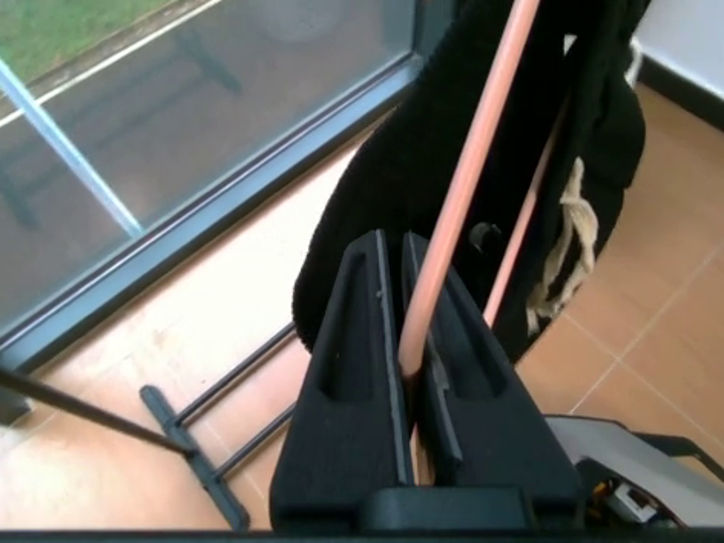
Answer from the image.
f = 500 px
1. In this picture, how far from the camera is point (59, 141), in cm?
It's about 99 cm away.
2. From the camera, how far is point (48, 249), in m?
Roughly 1.16 m.
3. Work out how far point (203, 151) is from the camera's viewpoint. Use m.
The camera is 1.27 m from point (203, 151).
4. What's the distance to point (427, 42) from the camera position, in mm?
About 1522 mm from the camera.
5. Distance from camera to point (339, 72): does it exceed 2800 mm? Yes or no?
No.
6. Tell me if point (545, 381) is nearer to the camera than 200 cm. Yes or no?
Yes.
